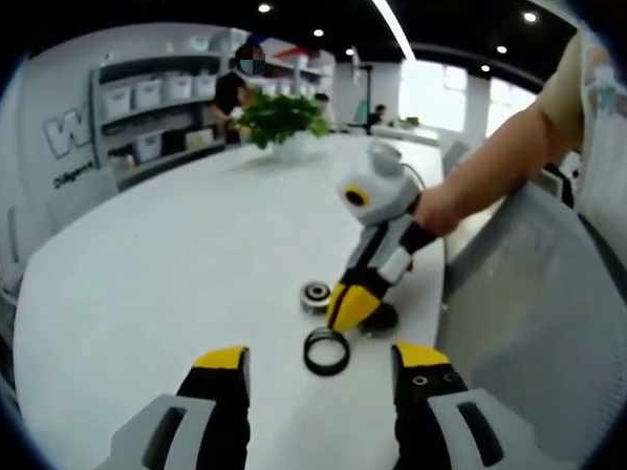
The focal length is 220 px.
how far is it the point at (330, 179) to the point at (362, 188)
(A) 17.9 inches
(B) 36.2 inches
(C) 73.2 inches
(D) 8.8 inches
(A)
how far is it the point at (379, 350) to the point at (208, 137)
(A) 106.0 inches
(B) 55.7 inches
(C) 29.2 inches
(A)
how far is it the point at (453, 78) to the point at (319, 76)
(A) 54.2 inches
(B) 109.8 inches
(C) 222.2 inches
(B)
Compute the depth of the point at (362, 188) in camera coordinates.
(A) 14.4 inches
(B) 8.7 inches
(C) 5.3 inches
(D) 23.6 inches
(B)
